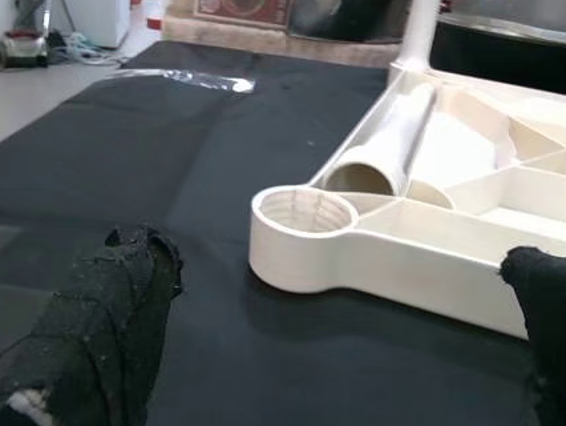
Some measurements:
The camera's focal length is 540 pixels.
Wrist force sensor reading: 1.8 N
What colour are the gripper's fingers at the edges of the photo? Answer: The gripper's fingers are black.
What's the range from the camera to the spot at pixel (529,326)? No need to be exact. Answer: 0.09 metres
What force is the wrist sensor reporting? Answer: 1.8 N
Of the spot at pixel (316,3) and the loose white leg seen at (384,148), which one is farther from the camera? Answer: the spot at pixel (316,3)
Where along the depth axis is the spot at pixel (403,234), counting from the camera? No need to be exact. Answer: 0.30 metres
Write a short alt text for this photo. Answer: A white plastic frame with a loose tube lying in it rests on a dark covered surface, between two black-wrapped gripper fingers.
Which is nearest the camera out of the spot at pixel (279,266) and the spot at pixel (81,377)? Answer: the spot at pixel (81,377)
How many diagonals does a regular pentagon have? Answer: A regular pentagon has five diagonals.
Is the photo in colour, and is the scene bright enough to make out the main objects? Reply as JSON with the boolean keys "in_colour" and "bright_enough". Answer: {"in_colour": true, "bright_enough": true}
